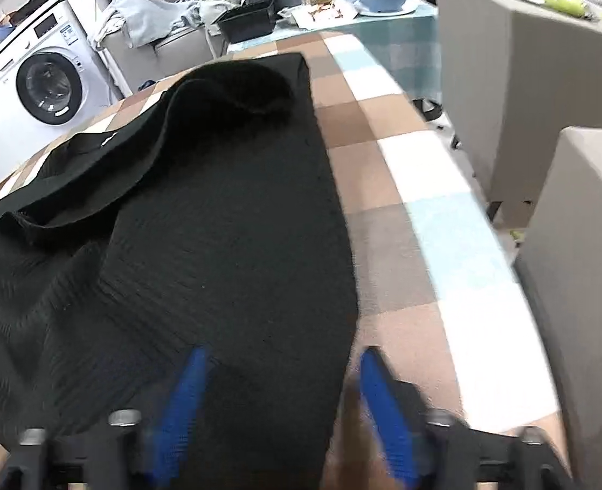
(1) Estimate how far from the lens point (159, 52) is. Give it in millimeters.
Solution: 1305 mm
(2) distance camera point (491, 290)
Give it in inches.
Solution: 5.9 in
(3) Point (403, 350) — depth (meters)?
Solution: 0.144 m
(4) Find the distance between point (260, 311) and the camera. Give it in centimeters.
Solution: 15.0 cm
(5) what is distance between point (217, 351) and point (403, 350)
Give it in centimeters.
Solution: 8.6 cm
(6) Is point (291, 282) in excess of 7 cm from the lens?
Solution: yes
